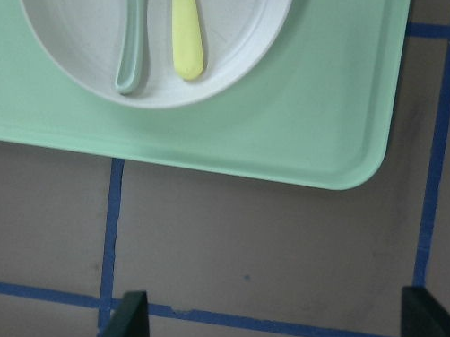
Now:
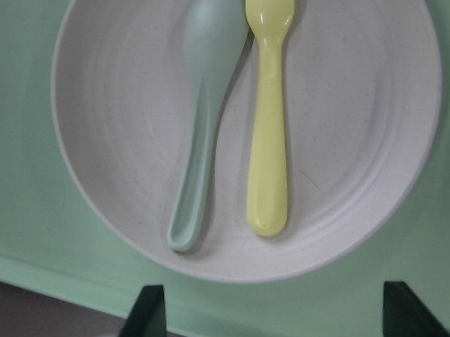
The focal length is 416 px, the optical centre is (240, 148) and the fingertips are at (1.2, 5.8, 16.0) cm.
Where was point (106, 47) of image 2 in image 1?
out of view
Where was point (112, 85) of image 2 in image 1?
out of view
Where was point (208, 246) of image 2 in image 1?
[147, 91]
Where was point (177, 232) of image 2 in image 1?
[121, 81]
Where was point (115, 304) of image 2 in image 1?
[83, 144]
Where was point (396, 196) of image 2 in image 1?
[275, 28]
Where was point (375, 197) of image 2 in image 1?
[262, 36]
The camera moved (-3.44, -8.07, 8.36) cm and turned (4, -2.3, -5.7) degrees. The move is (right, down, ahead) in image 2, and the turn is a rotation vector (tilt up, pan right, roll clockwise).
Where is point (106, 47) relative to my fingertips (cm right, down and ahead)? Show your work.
Same point in image 1: out of view, so can't triangulate
Depth by eye ≈ 23.4 cm
Right of the camera = (x - centre x) * depth / focal length = (106 - 240) * 23.4 / 416 = -7.5 cm
Down from the camera = (y - centre y) * depth / focal length = (47 - 148) * 23.4 / 416 = -5.7 cm
Offset = (right, down, depth) - fingertips = (-7.5, -5.7, 23.4) - (1.2, 5.8, 16.0) = (-8.7, -11.5, 7.4) cm
Between the fingers? no
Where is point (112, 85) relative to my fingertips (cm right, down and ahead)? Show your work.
Same point in image 1: out of view, so can't triangulate
Depth by eye ≈ 23.7 cm
Right of the camera = (x - centre x) * depth / focal length = (112 - 240) * 23.7 / 416 = -7.3 cm
Down from the camera = (y - centre y) * depth / focal length = (85 - 148) * 23.7 / 416 = -3.6 cm
Offset = (right, down, depth) - fingertips = (-7.3, -3.6, 23.7) - (1.2, 5.8, 16.0) = (-8.5, -9.4, 7.7) cm
Between the fingers? no
